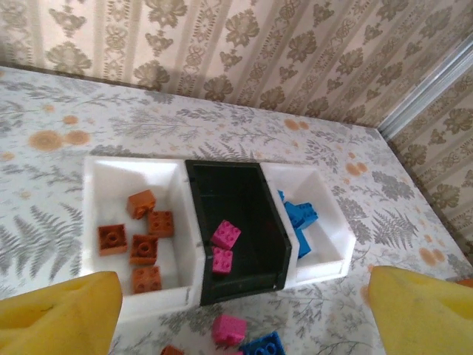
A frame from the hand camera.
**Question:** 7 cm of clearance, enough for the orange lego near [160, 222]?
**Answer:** yes

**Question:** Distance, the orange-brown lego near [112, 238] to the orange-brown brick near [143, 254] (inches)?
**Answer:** 1.7

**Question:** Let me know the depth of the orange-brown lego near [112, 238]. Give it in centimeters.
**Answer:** 34.9

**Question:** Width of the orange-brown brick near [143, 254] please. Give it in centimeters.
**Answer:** 3.0

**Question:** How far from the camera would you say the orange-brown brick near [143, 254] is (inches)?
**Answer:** 13.8

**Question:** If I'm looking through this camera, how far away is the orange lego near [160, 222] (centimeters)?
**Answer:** 38.3

